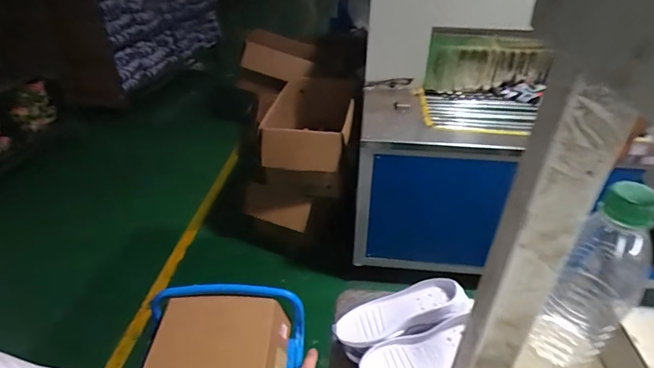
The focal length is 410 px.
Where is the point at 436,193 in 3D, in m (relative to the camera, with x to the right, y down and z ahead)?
(0.431, 0.035, 1.607)

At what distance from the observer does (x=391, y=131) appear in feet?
5.115

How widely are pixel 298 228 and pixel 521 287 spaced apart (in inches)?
64.03

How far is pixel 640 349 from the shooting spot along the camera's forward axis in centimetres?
34.0

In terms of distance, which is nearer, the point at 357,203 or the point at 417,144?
the point at 417,144

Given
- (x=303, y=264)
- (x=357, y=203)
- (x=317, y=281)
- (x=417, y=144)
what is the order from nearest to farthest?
(x=417, y=144) → (x=357, y=203) → (x=317, y=281) → (x=303, y=264)

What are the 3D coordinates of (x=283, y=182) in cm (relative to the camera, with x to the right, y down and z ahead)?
(-20.4, -0.7, 190.6)

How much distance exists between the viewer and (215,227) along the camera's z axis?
2.110 m

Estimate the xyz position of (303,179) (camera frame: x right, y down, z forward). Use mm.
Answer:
(-106, -21, 1819)

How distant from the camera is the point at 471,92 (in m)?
1.778

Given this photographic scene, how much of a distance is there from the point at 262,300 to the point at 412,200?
2.717 feet

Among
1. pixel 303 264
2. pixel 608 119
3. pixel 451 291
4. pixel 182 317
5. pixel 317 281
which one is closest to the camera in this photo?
pixel 608 119

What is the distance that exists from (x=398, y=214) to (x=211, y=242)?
3.274 feet

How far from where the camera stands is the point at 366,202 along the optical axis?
165.8 cm

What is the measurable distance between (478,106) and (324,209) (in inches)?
33.38

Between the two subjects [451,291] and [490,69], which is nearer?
[451,291]

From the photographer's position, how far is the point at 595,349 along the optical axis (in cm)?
33.2

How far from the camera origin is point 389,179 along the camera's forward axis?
1.590 meters

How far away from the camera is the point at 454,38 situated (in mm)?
1644

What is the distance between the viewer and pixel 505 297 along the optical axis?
0.330 metres

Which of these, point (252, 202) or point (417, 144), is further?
point (252, 202)

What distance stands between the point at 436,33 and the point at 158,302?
1.369 meters

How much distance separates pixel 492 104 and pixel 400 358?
144.0 cm
